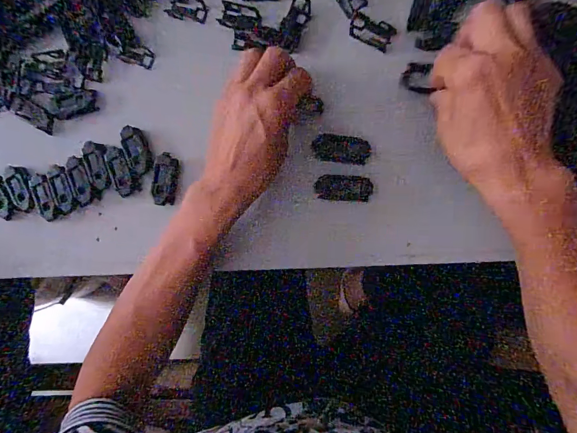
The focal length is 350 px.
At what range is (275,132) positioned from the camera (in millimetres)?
274

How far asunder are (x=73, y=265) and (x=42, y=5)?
0.27 metres

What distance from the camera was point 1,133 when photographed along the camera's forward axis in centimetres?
36.9

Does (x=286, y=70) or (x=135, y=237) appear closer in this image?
(x=286, y=70)

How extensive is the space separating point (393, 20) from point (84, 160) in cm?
32.4

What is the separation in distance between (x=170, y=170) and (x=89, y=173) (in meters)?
0.09

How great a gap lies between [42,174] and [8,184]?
0.04m

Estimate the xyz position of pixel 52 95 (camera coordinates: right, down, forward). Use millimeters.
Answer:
(-253, -128, 364)

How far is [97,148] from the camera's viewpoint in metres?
0.35

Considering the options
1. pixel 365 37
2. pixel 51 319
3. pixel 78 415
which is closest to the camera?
pixel 78 415

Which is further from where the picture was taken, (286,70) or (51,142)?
(51,142)

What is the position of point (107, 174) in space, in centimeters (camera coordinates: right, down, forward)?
(-18.5, -4.2, 34.7)

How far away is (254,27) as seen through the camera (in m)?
0.34

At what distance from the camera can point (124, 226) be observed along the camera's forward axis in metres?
0.35

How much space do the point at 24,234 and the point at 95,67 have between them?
0.19 metres

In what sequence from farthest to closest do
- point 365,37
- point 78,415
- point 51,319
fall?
point 51,319 > point 365,37 > point 78,415

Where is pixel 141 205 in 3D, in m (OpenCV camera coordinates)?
(-0.152, -0.011, 0.350)

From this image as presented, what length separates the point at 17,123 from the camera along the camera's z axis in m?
0.36

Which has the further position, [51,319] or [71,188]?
[51,319]

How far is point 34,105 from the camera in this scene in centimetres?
36.4

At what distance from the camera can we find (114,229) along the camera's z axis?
0.35 metres

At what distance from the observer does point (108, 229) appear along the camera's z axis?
351 millimetres

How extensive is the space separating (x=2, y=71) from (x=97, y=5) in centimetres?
12.7
